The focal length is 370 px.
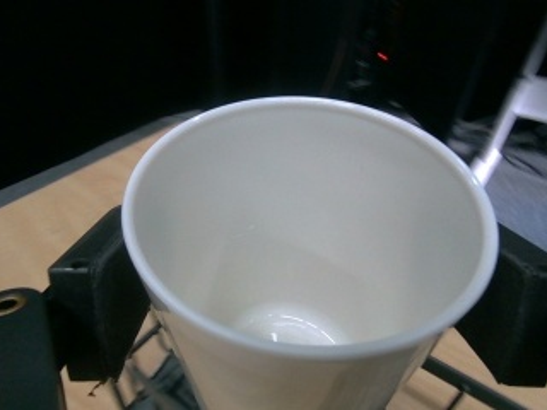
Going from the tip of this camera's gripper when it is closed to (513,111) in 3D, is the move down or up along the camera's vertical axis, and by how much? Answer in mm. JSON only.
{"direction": "up", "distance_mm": 390}

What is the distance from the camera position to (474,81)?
4.857 feet

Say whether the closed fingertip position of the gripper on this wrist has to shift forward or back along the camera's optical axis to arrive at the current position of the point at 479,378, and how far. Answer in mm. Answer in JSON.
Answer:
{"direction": "forward", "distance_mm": 165}

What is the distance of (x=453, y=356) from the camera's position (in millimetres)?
290

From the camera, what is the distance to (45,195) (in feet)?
1.37

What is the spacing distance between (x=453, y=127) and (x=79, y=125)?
4.592 ft

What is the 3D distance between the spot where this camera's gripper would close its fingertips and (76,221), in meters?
0.35

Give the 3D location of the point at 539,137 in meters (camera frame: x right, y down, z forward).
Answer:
(1.300, -0.331, 1.885)

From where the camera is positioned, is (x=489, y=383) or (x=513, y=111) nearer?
(x=489, y=383)

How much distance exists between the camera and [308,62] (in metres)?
1.35

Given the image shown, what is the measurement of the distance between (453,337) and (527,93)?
1.71 metres

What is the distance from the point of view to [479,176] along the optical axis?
161.6cm

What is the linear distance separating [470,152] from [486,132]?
0.26 meters

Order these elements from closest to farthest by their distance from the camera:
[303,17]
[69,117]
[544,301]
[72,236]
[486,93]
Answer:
[544,301] < [72,236] < [69,117] < [303,17] < [486,93]

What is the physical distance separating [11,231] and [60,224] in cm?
4.9

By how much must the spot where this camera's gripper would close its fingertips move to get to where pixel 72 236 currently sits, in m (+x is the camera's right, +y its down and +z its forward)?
(-0.208, 0.026, 0.255)

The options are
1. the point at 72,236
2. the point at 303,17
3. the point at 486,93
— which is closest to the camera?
the point at 72,236

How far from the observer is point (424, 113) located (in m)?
1.75

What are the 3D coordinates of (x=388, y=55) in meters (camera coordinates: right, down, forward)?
(0.560, -0.730, 1.839)

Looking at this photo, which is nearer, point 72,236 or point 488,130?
point 72,236

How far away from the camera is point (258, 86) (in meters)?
1.39

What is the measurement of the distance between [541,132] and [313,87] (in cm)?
125.8

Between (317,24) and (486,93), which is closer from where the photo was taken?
(317,24)

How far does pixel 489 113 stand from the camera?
2022 mm

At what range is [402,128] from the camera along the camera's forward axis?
88 mm

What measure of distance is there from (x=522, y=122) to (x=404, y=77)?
621 millimetres

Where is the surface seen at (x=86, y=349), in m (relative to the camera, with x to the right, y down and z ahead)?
(-0.035, 0.027, 0.068)
